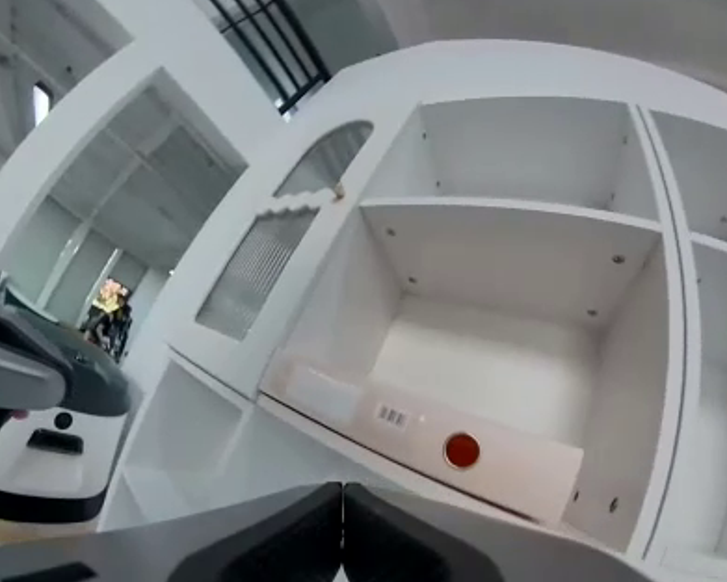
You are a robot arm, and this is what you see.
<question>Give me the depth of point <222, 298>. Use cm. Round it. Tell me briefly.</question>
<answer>The z-distance from the camera to point <222, 298> is 44 cm.</answer>
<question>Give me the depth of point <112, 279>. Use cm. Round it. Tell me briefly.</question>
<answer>The z-distance from the camera to point <112, 279> is 399 cm.</answer>
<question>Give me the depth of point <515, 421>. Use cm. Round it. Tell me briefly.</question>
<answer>The z-distance from the camera to point <515, 421> is 37 cm.</answer>
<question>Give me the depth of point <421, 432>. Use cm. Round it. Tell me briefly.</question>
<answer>The z-distance from the camera to point <421, 432> is 20 cm.</answer>
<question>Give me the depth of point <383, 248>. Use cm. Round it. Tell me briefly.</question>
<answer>The z-distance from the camera to point <383, 248> is 48 cm.</answer>
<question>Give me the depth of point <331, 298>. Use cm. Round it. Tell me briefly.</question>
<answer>The z-distance from the camera to point <331, 298> is 39 cm.</answer>
